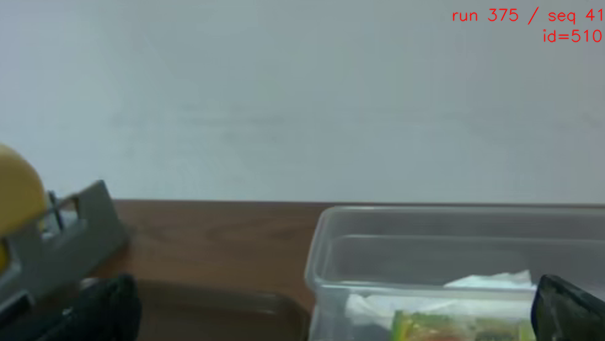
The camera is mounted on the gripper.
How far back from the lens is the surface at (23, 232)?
0.442 m.
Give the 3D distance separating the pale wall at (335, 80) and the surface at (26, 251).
0.436 m.
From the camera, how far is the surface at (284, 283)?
0.479 m.
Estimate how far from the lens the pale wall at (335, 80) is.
0.598 m.
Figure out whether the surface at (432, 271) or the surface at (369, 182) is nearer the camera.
The surface at (432, 271).
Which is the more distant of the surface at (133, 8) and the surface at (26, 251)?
The surface at (133, 8).
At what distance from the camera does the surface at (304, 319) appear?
0.401 m.
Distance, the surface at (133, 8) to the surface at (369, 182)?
0.451 m.
